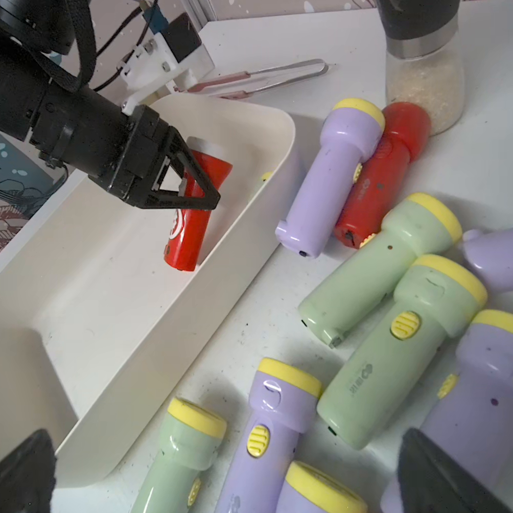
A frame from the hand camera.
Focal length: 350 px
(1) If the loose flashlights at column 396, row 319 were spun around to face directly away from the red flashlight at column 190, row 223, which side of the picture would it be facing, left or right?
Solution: right
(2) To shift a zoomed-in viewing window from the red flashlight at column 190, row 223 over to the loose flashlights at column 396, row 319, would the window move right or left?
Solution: right
